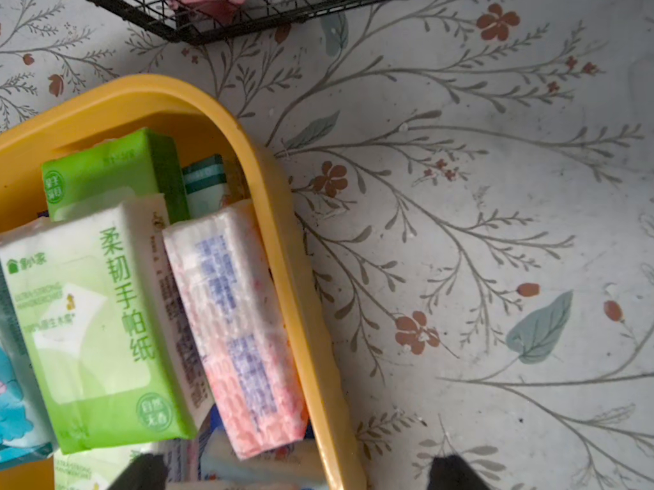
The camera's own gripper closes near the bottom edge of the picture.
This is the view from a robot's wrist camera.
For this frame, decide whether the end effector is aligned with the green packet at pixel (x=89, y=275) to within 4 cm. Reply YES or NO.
NO
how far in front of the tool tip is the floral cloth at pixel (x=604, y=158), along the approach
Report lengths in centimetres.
~10.5 cm
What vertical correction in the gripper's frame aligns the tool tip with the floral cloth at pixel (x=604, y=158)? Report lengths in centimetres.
3.5 cm up
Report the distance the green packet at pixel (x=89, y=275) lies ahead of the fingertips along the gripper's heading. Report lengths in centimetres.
~5.7 cm
